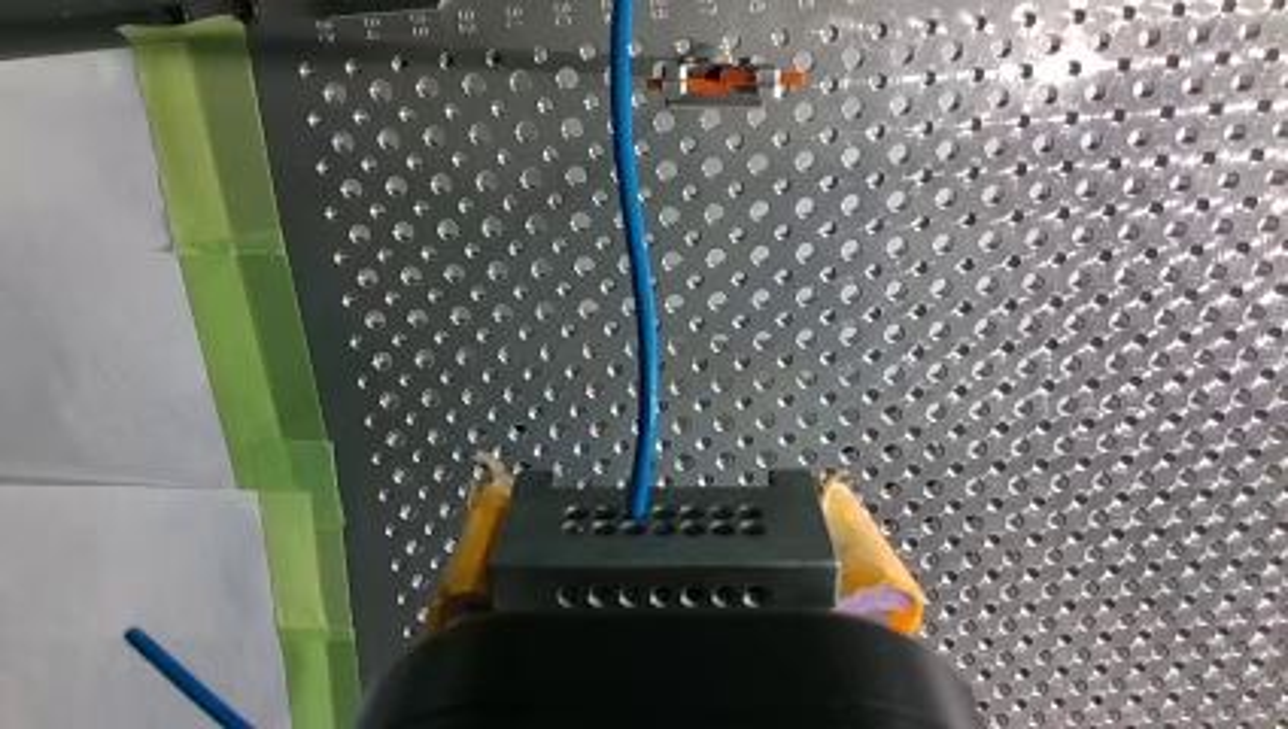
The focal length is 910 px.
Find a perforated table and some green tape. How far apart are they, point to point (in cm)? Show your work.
Perforated table: at (985, 305), depth ≈ 41.6 cm
Green tape: at (244, 305), depth ≈ 42.6 cm
Difference in the image plane ≈ 34.0 cm
Depth difference = 42.6 − 41.6 = 1.0 cm
Straight-line distance = √(difference in the image plane² + depth difference²) = √(34.0² + 1.0²) = 34.0 cm
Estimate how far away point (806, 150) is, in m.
0.397
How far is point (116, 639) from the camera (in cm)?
50.0
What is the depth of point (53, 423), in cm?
45.1
